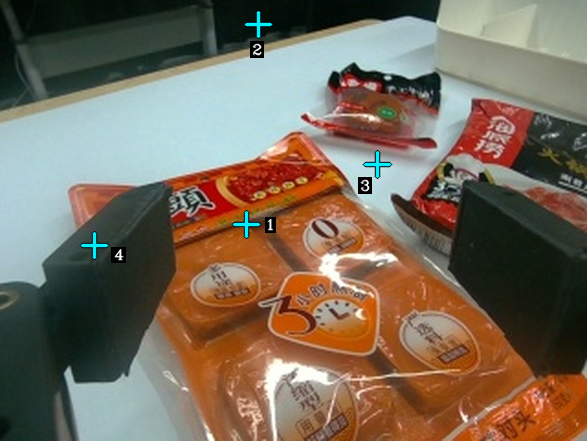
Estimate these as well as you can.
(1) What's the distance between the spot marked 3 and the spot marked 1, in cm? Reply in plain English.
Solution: The real-world distance between the spot marked 3 and the spot marked 1 is approximately 13.6 centimeters.
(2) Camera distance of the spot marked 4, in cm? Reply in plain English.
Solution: The spot marked 4 has a depth from the camera of 7.5 centimeters.
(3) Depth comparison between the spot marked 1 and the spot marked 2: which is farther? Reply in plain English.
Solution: Of the spot marked 1 and the spot marked 2, the one with the larger depth is the spot marked 2.
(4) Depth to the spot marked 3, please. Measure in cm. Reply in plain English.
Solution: From the lens, the spot marked 3 is about 32.7 centimeters away.
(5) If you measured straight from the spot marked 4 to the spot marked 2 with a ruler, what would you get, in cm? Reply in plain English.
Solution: The 3D distance between the spot marked 4 and the spot marked 2 comes to 274.7 centimeters.
